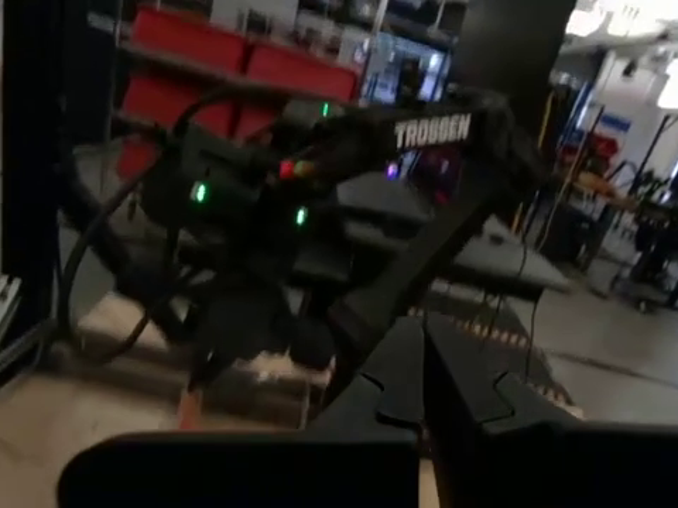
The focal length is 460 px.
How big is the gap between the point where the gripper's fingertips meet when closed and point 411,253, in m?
0.415

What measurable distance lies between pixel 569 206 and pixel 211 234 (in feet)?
15.762

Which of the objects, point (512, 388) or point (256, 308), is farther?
point (256, 308)

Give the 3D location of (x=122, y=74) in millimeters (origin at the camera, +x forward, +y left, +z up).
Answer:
(2517, 1155, 963)

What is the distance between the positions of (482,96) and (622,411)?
2567mm

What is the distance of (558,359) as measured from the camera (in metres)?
2.735

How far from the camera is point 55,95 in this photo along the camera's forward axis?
411mm

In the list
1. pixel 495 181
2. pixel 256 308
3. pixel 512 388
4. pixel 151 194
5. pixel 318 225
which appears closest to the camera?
pixel 512 388

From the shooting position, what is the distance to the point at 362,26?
3.708 meters

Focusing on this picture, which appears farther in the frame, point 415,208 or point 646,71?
point 646,71

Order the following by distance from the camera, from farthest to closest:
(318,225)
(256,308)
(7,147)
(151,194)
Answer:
(318,225) > (7,147) > (256,308) > (151,194)

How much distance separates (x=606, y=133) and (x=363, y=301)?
5169mm

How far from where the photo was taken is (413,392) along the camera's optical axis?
6.9cm

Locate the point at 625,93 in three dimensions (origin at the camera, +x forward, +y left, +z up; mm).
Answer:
(4508, -2927, 1641)

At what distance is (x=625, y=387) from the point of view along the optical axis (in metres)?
2.621

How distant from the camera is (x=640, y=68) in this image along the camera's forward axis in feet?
14.357

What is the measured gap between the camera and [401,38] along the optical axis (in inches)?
151.16

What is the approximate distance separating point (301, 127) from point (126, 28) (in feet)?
8.306

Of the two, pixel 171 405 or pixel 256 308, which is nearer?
pixel 256 308

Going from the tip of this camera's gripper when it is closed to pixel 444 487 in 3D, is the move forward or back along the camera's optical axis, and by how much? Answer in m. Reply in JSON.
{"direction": "back", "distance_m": 0.030}

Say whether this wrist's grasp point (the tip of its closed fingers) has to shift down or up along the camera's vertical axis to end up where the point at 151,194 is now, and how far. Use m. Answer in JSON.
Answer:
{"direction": "up", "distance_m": 0.062}

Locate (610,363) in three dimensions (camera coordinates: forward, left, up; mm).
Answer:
(2863, -1766, -711)

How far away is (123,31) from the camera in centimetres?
240.6

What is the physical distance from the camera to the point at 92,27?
93.85 inches

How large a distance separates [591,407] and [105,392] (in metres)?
2.517

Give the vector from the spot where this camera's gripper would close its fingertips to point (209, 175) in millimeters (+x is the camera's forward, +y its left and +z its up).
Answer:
(215, 106, 73)

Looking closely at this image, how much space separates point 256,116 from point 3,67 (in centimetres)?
229.4
